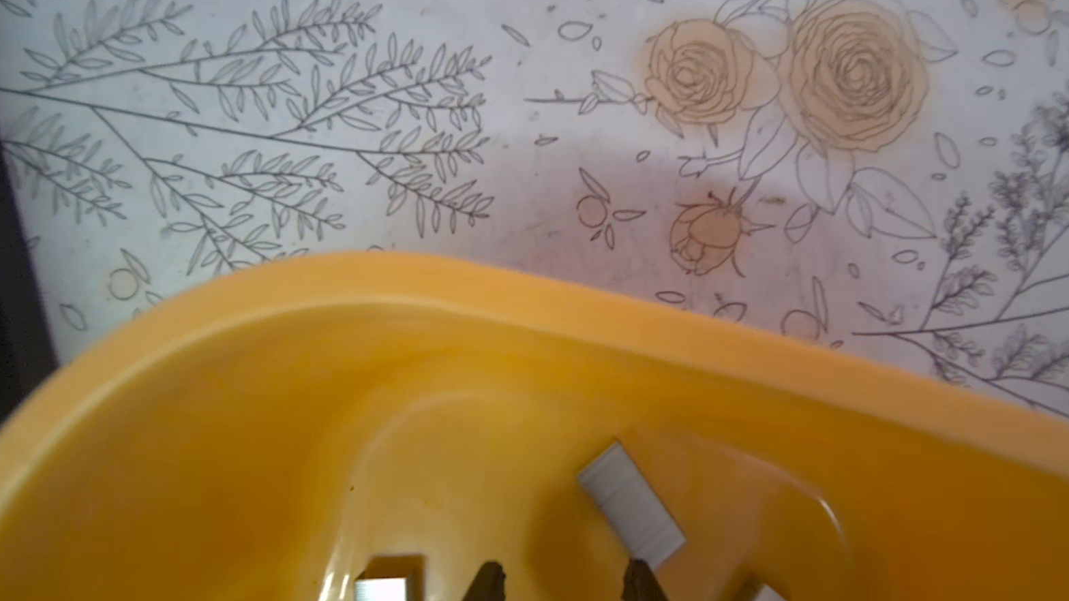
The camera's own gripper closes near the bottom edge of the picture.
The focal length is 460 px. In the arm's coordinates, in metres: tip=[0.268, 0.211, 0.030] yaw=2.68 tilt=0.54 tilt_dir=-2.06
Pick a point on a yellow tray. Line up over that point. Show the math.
Yellow tray: at (555, 293)
Where the gripper would land: (558, 558)
Offset right in the image: about 0.000 m
Offset up in the image: about 0.050 m
Image right, in the arm's axes = (cos(yaw), sin(yaw)) = (cos(2.68), sin(2.68)) = (-0.895, 0.445)
Image up, in the arm's axes = (-sin(yaw), cos(yaw)) = (-0.445, -0.895)
Move = offset right * image right + offset up * image up = 0.000 * (-0.895, 0.445) + 0.050 * (-0.445, -0.895) = (-0.022, -0.045) m
New position = tip + move = (0.268, 0.211) + (-0.022, -0.045) = (0.246, 0.166) m
Length of the move = sqrt((-0.022)^2 + (-0.045)^2) = 0.050 m
Lined up before the move (within 0.02 m)? 0.050 >= 0.02, so no
